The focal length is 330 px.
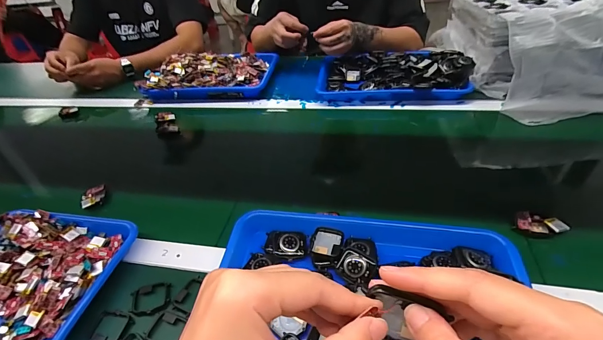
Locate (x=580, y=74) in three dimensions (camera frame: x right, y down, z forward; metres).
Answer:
(0.495, -0.167, 0.606)

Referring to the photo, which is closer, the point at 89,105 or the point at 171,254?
the point at 171,254

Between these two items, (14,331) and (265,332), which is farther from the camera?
(14,331)

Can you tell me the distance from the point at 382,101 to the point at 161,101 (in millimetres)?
561

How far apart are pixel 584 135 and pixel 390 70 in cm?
40.2

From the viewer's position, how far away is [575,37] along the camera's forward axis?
57.1cm

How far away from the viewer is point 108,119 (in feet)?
3.597

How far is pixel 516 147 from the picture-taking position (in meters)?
0.790

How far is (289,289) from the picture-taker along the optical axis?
0.146 meters

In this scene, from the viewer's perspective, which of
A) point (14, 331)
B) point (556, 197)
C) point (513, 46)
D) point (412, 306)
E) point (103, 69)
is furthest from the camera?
point (556, 197)

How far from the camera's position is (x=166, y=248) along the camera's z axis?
449mm

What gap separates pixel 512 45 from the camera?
57.8cm

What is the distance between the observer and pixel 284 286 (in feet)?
0.478

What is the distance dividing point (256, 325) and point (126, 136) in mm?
1224

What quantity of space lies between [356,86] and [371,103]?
6.2 centimetres

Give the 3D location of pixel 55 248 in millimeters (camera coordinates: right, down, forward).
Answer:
(-346, 111, 441)

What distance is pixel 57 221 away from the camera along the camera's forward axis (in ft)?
1.560

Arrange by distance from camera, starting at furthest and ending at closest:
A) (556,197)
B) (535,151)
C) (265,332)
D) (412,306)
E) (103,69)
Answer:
1. (556,197)
2. (103,69)
3. (535,151)
4. (412,306)
5. (265,332)

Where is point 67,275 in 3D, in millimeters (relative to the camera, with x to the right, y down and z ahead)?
(-297, 134, 399)

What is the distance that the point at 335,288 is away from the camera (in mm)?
160

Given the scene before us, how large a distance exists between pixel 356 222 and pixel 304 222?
7.1 cm

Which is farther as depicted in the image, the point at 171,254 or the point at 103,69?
the point at 103,69

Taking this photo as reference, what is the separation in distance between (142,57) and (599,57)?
1088 millimetres
